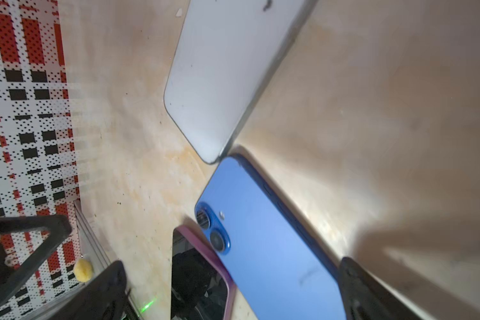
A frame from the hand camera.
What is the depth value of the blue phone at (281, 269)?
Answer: 123 mm.
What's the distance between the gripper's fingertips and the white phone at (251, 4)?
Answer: 118 mm.
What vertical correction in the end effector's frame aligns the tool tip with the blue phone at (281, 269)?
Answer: 25 mm down.
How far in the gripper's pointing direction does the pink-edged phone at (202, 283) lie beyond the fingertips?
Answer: 51 mm.
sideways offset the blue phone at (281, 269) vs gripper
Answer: 31 mm right.
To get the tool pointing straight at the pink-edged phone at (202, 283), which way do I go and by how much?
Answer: 20 mm left, 83 mm down.
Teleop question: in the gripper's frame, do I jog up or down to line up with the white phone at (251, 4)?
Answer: Up.
